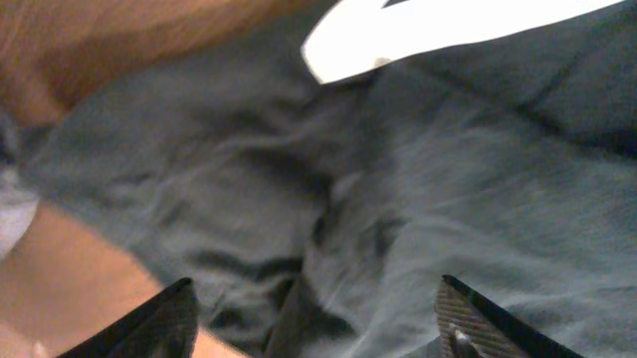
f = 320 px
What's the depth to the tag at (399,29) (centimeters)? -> Roughly 9.5 cm.
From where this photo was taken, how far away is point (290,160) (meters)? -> Around 0.138 m.
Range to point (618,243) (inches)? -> I'd say 4.3 in.
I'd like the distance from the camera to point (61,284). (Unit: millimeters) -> I'd estimate 331 mm.
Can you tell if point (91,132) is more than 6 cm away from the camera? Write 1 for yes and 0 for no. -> 1
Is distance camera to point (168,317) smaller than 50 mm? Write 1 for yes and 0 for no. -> 0
